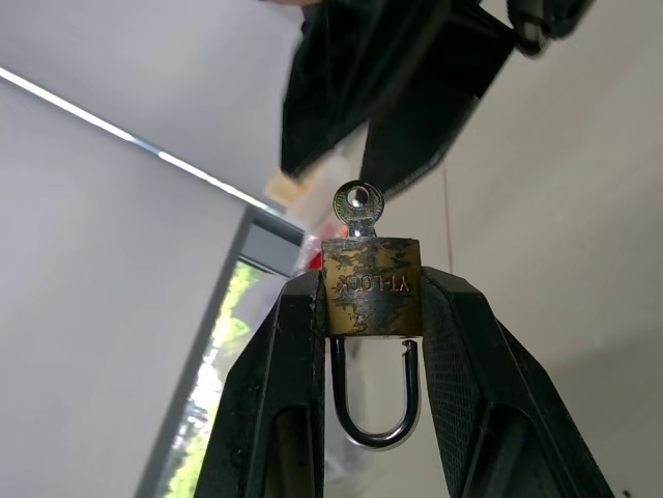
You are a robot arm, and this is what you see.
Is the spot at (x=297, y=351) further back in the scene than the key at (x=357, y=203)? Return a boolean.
false
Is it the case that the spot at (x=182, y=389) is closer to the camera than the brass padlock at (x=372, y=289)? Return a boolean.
false
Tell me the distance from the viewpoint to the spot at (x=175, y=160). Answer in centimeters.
98.3 cm
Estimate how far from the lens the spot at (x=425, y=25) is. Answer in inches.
3.6 in
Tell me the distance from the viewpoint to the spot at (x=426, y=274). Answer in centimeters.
9.3 cm
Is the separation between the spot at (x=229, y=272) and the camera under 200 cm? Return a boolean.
true
